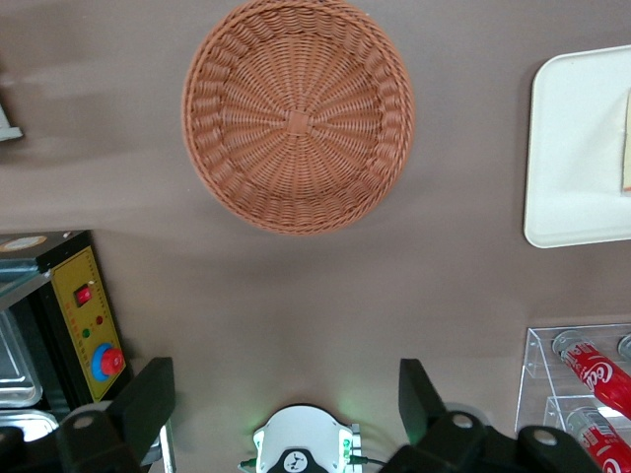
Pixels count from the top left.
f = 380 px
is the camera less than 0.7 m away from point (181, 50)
yes
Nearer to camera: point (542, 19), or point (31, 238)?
Point (542, 19), it seems.
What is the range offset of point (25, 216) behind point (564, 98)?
About 0.091 m further away.
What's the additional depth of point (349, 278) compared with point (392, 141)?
Point (349, 278) sits 0.120 m further back.
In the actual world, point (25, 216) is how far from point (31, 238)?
Best guess: 0.053 m.
